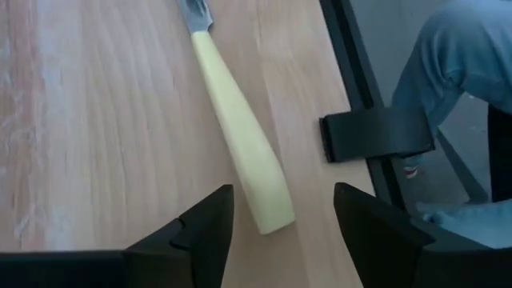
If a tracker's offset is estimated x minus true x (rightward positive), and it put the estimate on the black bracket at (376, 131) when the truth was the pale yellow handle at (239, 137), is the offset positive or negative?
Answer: positive
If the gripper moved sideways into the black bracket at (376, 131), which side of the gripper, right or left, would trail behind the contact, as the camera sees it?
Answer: left
